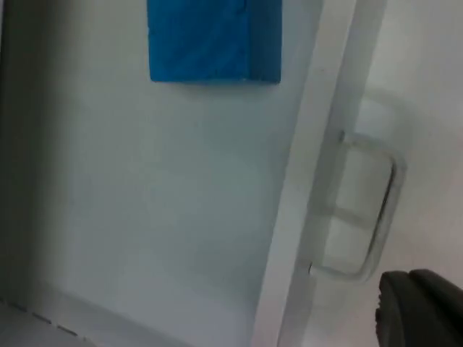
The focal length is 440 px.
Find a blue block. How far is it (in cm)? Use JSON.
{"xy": [213, 40], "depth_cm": 19.5}
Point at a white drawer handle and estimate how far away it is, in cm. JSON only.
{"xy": [388, 210], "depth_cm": 22.0}
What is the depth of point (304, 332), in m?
0.252
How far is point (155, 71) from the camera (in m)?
0.208
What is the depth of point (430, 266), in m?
0.213
